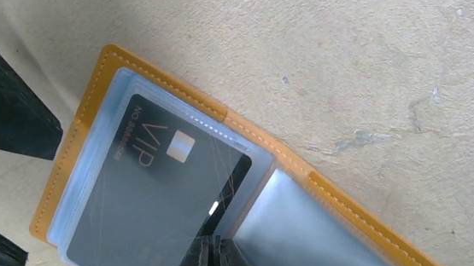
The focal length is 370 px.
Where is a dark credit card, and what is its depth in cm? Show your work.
Pixel: (174, 171)
Edge pixels: (98, 177), (212, 231)
Apparent span = sqrt((212 - 98)^2 + (231 - 177)^2) = 126 px
Physical span: about 5.5 cm
Distance = focal length * physical span / apparent span = 370 * 5.5 / 126 = 16.2 cm
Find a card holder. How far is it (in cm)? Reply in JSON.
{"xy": [315, 242], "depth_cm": 13.8}
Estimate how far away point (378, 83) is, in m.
0.14
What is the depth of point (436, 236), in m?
0.14
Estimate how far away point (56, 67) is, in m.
0.17
